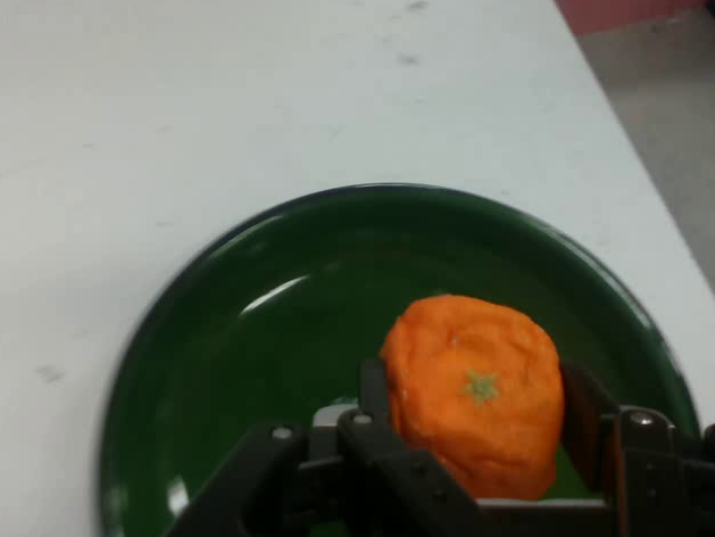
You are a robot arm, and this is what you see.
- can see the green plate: yes
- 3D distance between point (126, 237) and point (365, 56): 6.4 inches
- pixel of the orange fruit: (475, 389)
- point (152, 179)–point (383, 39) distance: 5.9 inches
